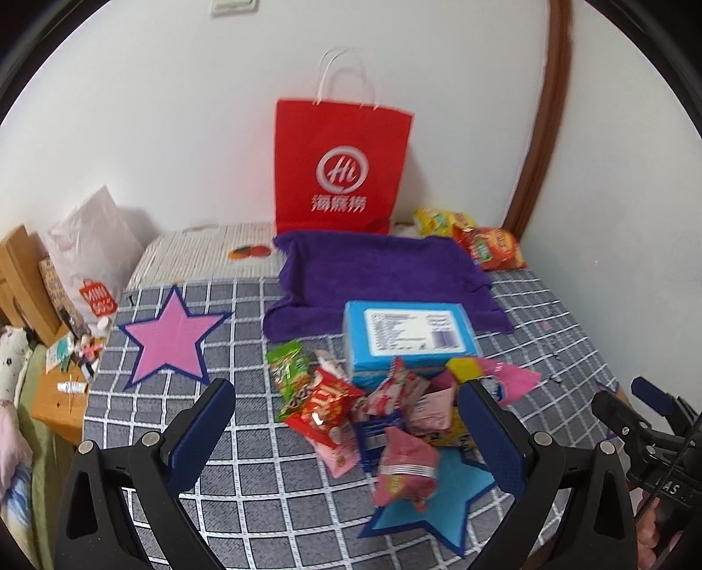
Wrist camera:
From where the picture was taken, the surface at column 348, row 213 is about 47.7 centimetres away.
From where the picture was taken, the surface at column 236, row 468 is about 21.4 centimetres away.
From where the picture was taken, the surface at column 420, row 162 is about 55.1 centimetres away.
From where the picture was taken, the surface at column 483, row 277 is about 43.4 centimetres away.
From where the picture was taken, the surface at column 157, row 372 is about 27.3 centimetres away.
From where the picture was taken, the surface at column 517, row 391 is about 22.5 centimetres away.
